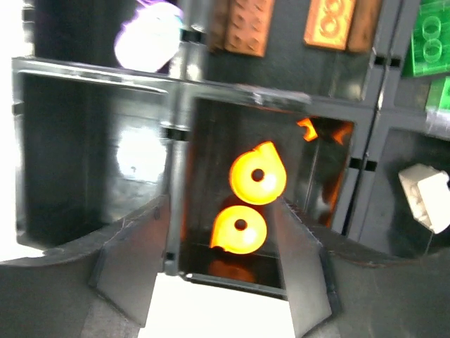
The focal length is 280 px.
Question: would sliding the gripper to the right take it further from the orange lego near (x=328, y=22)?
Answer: no

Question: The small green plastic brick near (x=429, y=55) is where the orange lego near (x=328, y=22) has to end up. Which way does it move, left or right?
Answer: right

